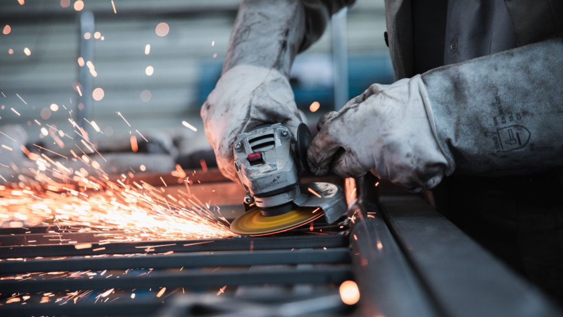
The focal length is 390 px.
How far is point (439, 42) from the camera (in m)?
0.589
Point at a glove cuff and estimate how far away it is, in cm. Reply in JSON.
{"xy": [432, 124], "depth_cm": 43.1}
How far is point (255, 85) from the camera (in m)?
0.587
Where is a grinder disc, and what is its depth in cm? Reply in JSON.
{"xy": [272, 223], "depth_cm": 50.0}
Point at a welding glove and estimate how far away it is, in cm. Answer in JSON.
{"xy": [382, 138], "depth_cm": 44.8}
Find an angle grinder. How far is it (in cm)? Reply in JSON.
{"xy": [280, 182], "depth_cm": 47.7}
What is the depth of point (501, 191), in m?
0.562
